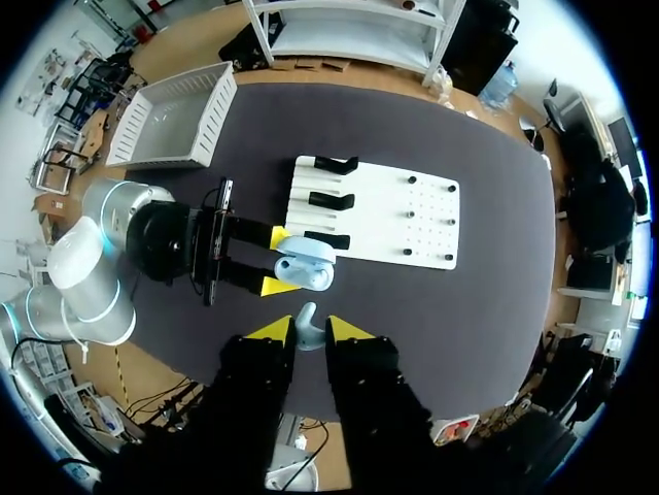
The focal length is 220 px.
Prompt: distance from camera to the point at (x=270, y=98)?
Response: 37.9 centimeters

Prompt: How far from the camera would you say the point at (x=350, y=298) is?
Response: 33.8 centimeters

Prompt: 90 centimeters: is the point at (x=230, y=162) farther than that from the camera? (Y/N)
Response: N

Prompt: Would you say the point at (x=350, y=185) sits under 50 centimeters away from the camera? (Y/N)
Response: Y

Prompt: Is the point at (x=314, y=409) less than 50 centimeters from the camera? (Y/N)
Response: Y

